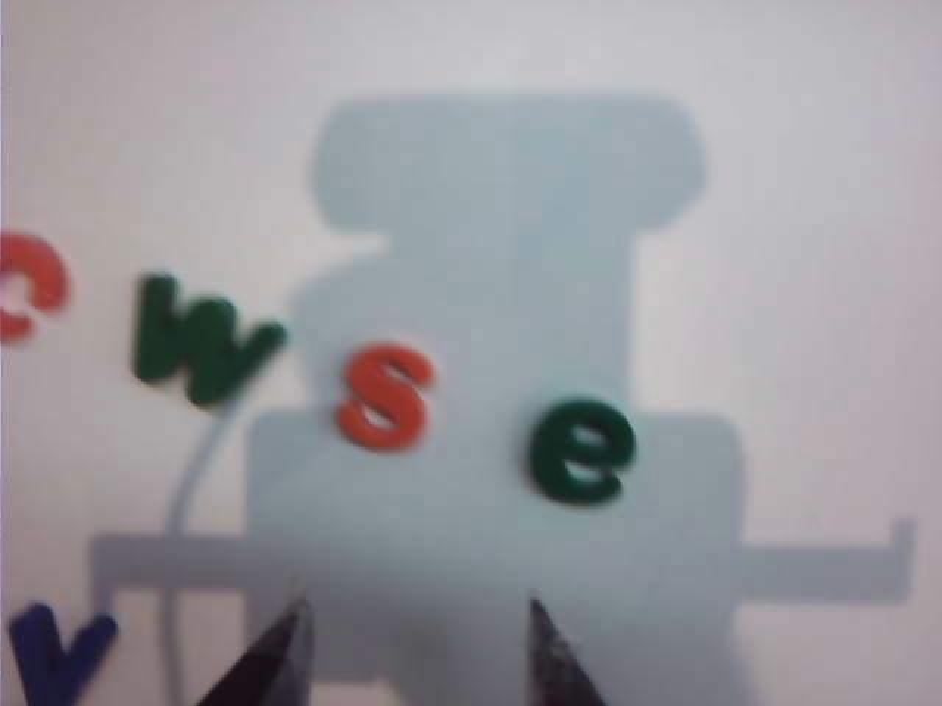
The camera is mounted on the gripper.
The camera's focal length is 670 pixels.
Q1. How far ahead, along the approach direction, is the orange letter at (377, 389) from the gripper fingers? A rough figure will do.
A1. Around 2 in.

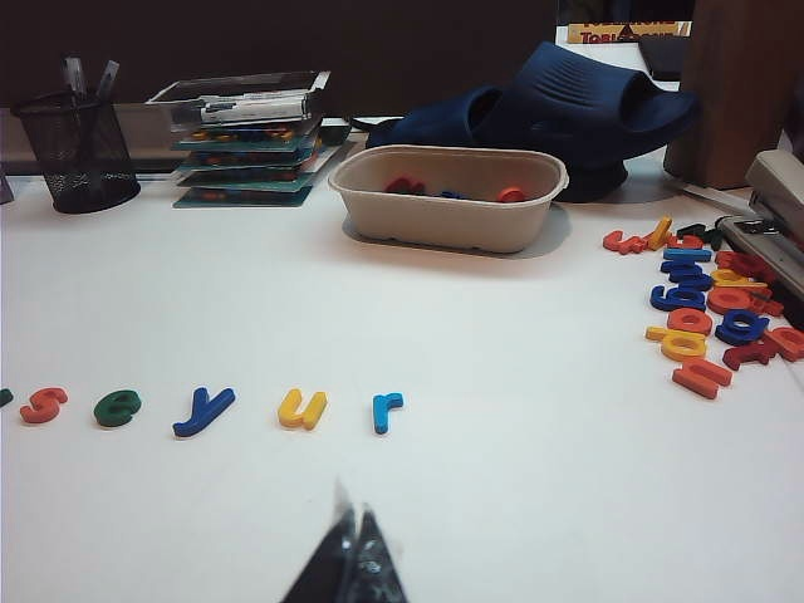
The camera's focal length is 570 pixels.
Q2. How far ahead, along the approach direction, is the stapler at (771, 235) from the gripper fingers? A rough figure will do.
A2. Around 13 in.

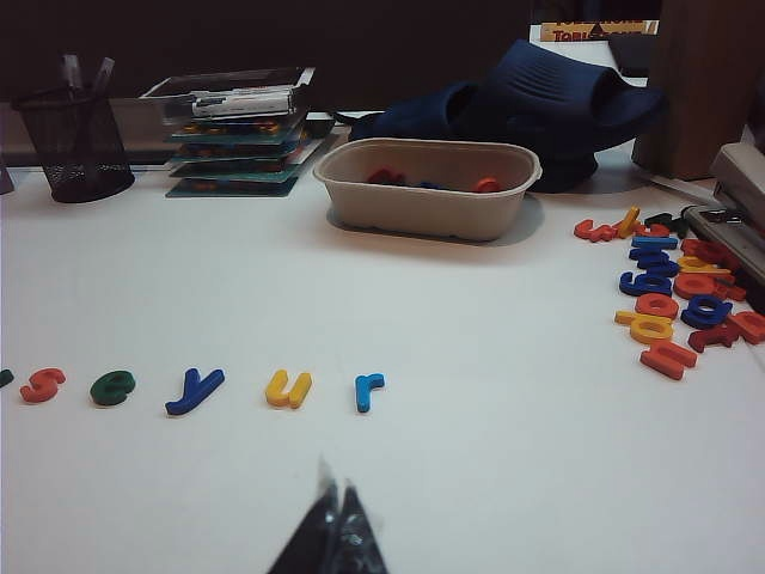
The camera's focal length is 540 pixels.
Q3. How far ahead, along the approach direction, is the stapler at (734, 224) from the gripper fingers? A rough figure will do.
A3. Around 13 in.

